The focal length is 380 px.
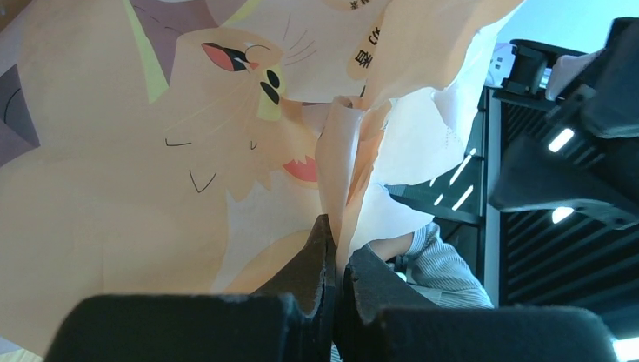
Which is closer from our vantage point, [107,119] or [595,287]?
[107,119]

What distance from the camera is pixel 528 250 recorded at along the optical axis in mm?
4013

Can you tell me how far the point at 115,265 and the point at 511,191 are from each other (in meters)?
0.23

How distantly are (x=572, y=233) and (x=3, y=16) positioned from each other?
430.8 cm

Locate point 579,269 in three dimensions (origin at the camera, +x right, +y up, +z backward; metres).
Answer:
(2.432, -0.827, -3.348)

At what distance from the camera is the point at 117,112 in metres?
0.17

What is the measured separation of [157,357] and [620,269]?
4012 millimetres

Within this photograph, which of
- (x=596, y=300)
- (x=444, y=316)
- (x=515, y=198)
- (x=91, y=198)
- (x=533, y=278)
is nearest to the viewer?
(x=444, y=316)

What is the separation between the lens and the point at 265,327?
3.3 cm

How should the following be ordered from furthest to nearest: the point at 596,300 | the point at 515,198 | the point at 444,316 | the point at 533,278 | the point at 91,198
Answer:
the point at 533,278, the point at 596,300, the point at 515,198, the point at 91,198, the point at 444,316

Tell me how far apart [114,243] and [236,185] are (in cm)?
5.2

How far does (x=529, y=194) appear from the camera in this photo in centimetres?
24.1

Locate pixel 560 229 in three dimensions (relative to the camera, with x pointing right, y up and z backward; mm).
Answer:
(2471, -496, -3688)

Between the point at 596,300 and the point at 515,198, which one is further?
the point at 596,300

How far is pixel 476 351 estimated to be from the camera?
3.0 centimetres

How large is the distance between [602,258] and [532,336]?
403.0 cm

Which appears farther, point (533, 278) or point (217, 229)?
point (533, 278)

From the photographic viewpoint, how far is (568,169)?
0.838 ft

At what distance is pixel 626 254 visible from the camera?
297.5cm

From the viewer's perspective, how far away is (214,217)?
163 millimetres

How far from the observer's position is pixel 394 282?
8.3cm

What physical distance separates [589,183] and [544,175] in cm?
3.7

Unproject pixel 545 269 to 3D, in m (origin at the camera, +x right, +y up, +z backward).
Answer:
(2.308, -0.902, -3.683)
